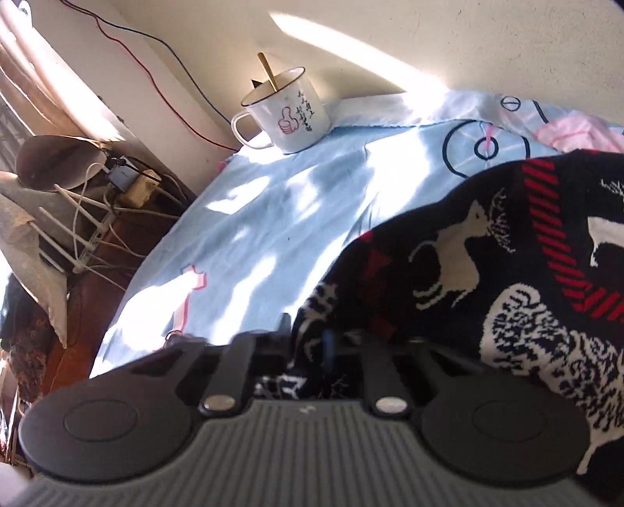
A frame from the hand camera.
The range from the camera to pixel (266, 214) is 27.8 cm.
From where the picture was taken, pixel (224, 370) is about 6.9 cm away.
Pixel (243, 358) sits 7.4 cm from the camera.
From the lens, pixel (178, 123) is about 54.4 cm away.
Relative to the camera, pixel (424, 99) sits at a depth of 25.8 cm.
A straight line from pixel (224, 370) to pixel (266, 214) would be 22.0 cm long.
